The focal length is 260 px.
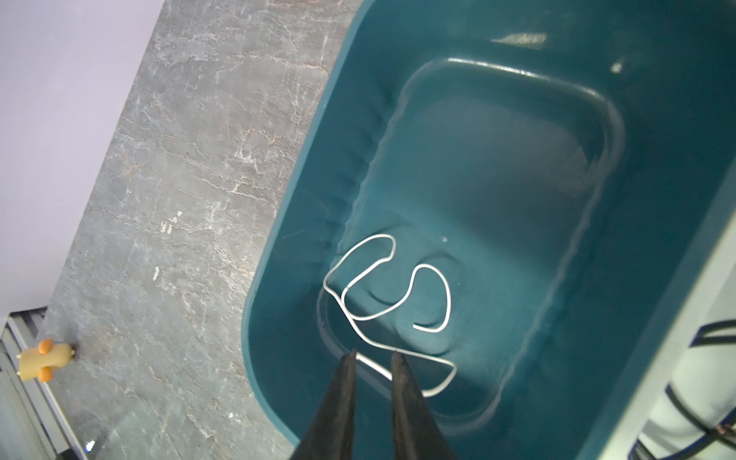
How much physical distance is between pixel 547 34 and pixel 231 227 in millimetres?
269

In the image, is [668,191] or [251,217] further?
[251,217]

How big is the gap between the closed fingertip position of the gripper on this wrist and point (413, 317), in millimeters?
89

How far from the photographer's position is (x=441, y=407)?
16.6 centimetres

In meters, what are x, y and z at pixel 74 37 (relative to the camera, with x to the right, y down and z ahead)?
(-0.359, -0.206, 0.310)

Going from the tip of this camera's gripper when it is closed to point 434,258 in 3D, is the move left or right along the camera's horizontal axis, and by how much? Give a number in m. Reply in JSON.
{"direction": "right", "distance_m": 0.043}

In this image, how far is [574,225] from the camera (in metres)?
0.15

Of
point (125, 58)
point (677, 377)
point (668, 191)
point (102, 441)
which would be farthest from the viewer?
point (125, 58)

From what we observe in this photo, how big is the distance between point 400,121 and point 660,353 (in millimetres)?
166

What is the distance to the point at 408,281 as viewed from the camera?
7.07 inches

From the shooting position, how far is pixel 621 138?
0.14 m

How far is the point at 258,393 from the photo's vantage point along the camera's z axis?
14.2cm

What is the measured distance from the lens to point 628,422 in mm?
88

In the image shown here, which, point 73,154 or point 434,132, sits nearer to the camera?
point 434,132

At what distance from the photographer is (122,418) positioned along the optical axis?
0.936 ft

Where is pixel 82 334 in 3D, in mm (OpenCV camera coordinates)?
(-361, 133, 322)

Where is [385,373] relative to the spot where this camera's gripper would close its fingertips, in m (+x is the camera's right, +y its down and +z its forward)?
(0.010, 0.049, 0.086)

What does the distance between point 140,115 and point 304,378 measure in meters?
0.35

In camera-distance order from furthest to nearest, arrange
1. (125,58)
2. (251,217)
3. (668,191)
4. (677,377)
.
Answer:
1. (125,58)
2. (251,217)
3. (677,377)
4. (668,191)

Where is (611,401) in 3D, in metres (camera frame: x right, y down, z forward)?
(0.084, 0.060, 0.091)

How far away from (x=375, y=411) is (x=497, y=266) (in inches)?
4.50

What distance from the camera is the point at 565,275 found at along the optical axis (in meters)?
0.14

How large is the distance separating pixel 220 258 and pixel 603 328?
0.919ft

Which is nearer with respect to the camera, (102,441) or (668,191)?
(668,191)

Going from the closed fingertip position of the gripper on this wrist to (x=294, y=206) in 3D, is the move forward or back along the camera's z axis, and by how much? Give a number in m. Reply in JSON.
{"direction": "forward", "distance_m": 0.053}

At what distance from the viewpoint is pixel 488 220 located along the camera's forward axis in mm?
164

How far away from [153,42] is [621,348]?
1.572ft
